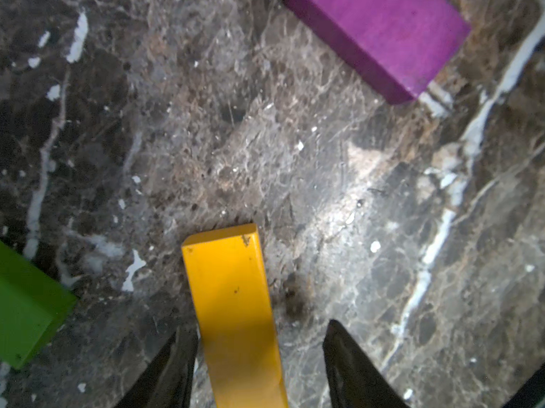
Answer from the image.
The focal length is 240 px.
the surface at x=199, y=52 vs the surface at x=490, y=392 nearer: The surface at x=199, y=52
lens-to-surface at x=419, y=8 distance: 82 mm
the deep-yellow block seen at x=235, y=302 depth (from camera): 93 mm
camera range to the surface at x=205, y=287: 92 mm
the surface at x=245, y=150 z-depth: 100 mm
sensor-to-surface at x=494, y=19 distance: 99 mm
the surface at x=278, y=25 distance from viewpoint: 93 mm
